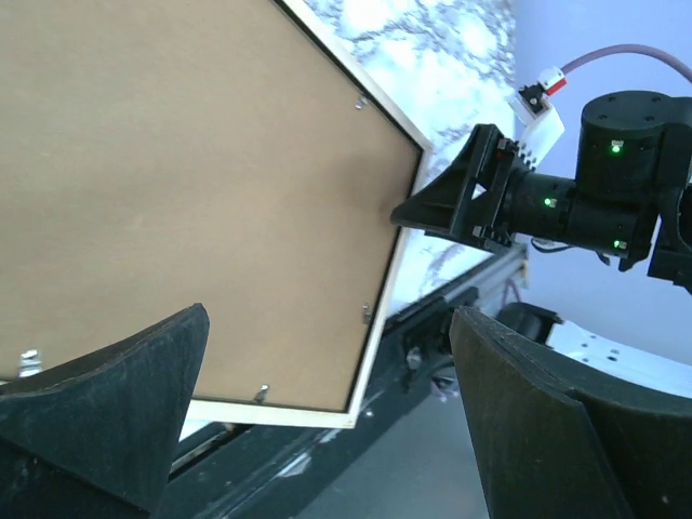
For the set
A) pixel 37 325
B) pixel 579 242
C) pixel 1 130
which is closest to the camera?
pixel 1 130

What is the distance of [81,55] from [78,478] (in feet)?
0.85

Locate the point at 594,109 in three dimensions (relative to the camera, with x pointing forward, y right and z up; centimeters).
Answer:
(30.0, 17.5, 11.1)

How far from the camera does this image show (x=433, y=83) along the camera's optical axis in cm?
52.5

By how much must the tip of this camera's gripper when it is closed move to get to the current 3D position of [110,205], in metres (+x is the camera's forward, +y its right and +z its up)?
(0.120, -0.146, 0.056)

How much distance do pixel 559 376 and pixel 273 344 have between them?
1.051 ft

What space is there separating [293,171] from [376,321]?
19.0cm

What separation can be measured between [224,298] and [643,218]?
32.9 centimetres

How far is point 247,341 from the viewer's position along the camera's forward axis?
1.181ft

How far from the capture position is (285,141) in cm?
36.7

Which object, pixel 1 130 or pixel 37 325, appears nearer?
pixel 1 130

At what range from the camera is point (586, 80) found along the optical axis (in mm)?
653

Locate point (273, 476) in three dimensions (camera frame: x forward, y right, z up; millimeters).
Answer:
(398, -72, -200)

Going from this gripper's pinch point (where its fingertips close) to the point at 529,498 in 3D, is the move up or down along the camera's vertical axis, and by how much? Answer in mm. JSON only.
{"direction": "down", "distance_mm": 30}

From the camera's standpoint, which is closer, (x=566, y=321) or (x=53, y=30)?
(x=53, y=30)

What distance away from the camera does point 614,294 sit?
28.46 inches

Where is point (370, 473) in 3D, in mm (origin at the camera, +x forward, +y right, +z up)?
(517, 26, -256)

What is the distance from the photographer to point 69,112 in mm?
247

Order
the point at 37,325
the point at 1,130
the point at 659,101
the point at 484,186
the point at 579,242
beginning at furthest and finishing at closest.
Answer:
the point at 484,186 > the point at 579,242 > the point at 659,101 > the point at 37,325 > the point at 1,130

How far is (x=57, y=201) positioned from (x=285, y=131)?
0.602ft

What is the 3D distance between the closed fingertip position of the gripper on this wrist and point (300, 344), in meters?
0.27

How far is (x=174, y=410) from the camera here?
0.12 metres

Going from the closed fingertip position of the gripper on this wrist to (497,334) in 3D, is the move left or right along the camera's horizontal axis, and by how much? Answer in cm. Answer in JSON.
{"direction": "right", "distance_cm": 4.6}

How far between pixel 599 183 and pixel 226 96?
0.29 m

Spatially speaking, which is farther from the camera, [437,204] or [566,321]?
[566,321]

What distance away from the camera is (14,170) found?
0.23 m

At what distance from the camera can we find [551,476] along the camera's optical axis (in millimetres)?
77
